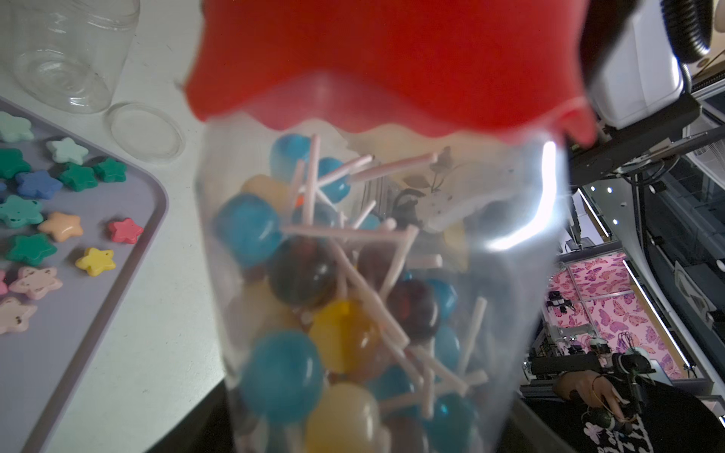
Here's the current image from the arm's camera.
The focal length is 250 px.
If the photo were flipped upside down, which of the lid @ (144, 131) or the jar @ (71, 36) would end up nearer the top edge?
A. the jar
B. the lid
B. the lid

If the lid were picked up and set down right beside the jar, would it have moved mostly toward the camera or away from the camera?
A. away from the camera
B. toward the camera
B. toward the camera

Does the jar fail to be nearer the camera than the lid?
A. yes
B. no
B. no

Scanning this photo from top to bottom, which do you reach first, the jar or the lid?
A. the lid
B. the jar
B. the jar

